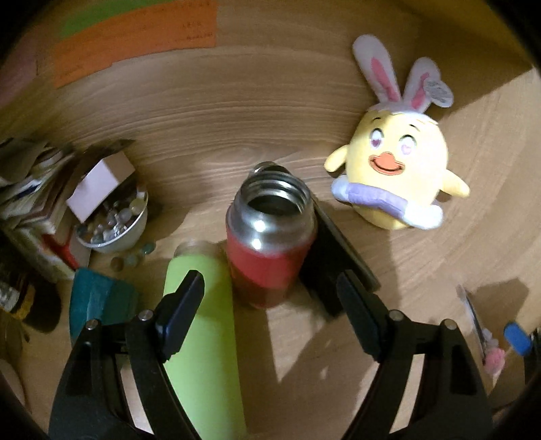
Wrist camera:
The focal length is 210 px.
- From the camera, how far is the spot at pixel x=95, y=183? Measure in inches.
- ~6.0 inches
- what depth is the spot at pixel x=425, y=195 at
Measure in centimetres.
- ~21.0 centimetres
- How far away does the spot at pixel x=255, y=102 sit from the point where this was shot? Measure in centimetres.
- ~22.9 centimetres
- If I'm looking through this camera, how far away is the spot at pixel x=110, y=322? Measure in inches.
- ~4.5 inches
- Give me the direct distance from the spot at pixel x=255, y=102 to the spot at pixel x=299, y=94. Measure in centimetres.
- ~6.1 centimetres
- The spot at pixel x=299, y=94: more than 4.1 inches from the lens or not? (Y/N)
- Y
